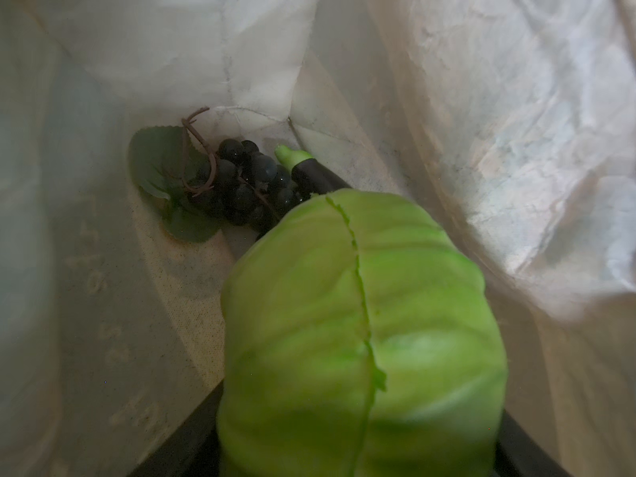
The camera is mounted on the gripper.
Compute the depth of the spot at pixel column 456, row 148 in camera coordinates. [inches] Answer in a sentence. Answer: Looking through the camera, the spot at pixel column 456, row 148 is about 4.1 inches away.
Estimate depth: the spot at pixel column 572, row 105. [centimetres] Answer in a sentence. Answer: In camera coordinates, the spot at pixel column 572, row 105 has a depth of 7.3 centimetres.
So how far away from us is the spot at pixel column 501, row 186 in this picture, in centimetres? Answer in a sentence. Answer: Looking through the camera, the spot at pixel column 501, row 186 is about 9.8 centimetres away.
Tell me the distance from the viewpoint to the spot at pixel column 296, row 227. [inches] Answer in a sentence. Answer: The spot at pixel column 296, row 227 sits 2.9 inches from the camera.
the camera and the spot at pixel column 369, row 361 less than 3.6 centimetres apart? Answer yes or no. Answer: No
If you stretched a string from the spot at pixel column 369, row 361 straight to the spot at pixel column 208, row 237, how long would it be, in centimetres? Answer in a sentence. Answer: The spot at pixel column 369, row 361 and the spot at pixel column 208, row 237 are 16.5 centimetres apart.
